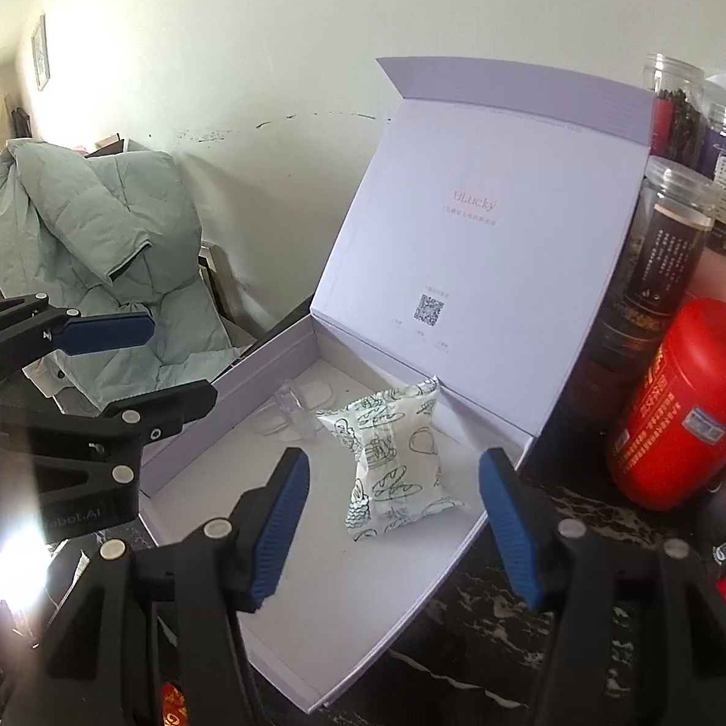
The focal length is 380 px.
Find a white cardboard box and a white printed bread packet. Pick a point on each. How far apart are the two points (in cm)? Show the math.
White cardboard box: pixel (493, 202), depth ≈ 25.2 cm
White printed bread packet: pixel (384, 429), depth ≈ 24.2 cm
Difference in the image plane ≈ 17.8 cm
Depth difference = 25.2 - 24.2 = 1.0 cm
Distance = √(difference in the image plane² + depth difference²) = √(17.8² + 1.0²) = 17.8 cm
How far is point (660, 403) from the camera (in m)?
0.204
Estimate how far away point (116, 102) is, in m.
0.636
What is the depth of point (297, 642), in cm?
19.0
